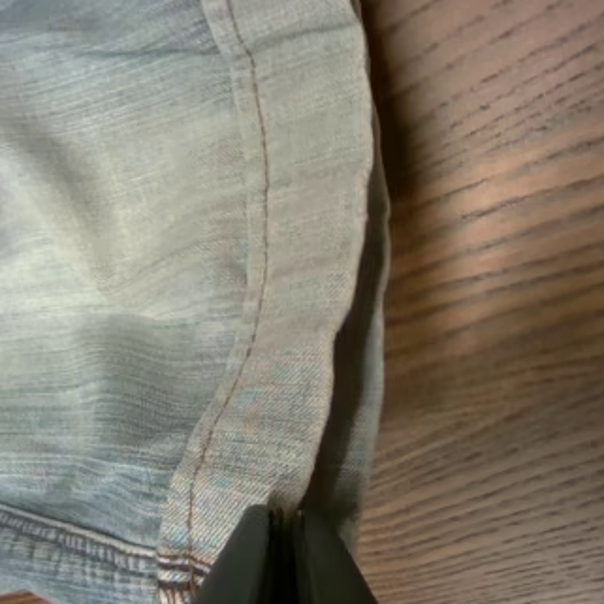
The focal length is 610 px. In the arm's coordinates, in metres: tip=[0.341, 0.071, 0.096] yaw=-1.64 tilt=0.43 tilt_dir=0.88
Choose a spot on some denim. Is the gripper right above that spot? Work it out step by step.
Denim: pixel (36, 192)
Spot straight below the gripper: (403, 372)
Error right in the image ≈ -0.134 m
Error up in the image ≈ 0.056 m
Image right, in the arm's axes = (cos(yaw), sin(yaw)) = (cos(-1.64), sin(-1.64)) = (-0.069, -0.998)
Image up, in the arm's axes = (-sin(yaw), cos(yaw)) = (0.998, -0.069)
Move = error right * image right + error up * image up = -0.134 * (-0.069, -0.998) + 0.056 * (0.998, -0.069) = (0.065, 0.130) m
Target = tip + move = (0.341, 0.071) + (0.065, 0.130) = (0.406, 0.201) m
Length of the move = sqrt(0.065^2 + 0.130^2) = 0.145 m
Lined up (within 0.02 m)? 0.145 >= 0.02, so no
